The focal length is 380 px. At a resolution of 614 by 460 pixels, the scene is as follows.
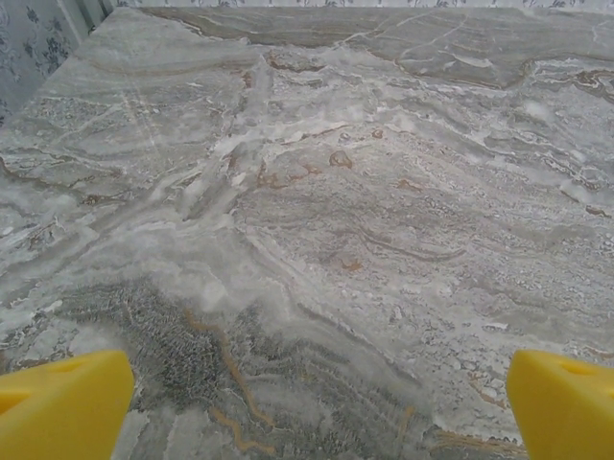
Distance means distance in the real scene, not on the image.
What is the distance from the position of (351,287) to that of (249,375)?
5.8 centimetres

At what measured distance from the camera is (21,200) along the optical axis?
21.4 cm

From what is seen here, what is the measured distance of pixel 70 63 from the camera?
12.34 inches

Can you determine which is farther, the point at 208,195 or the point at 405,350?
the point at 208,195

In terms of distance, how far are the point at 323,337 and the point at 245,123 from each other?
15.8 centimetres

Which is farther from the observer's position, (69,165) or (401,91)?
(401,91)

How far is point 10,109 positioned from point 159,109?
0.555ft

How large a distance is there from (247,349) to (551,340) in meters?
0.126

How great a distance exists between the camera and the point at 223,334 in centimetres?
16.0

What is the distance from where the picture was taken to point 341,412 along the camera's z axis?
140 millimetres

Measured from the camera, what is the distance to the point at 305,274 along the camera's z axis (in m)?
0.178

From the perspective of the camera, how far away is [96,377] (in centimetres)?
8.0

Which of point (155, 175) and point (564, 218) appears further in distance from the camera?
point (155, 175)

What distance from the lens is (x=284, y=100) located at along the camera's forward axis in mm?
268

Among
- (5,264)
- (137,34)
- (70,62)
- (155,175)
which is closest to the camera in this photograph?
(5,264)

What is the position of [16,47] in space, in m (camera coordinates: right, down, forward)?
(-0.265, -0.165, 0.335)

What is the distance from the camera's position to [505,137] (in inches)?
9.24

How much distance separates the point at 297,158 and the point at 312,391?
0.135 m

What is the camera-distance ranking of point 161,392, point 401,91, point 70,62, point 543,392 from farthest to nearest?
point 70,62, point 401,91, point 161,392, point 543,392

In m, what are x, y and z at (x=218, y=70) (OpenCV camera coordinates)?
(-0.074, -0.127, 0.297)

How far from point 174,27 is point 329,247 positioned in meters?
0.292

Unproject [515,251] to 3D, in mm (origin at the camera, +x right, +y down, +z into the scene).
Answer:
(99, 10, 182)

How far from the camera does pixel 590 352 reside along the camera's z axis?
0.150 meters
